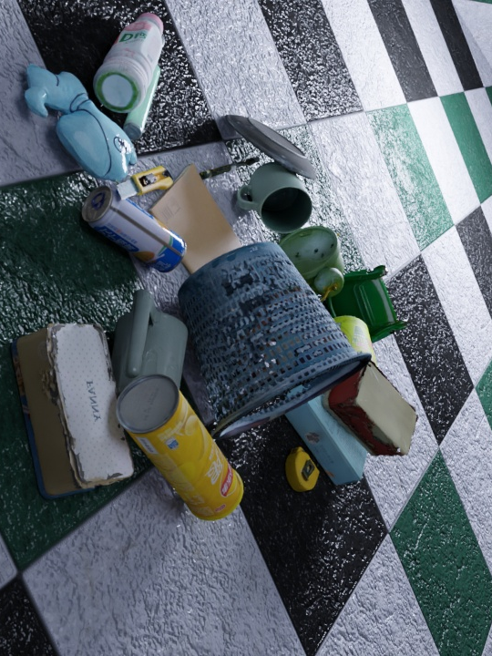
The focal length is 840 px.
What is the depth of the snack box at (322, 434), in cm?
128.6
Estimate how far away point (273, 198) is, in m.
1.27
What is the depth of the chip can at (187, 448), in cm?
91.4
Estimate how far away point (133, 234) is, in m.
1.00
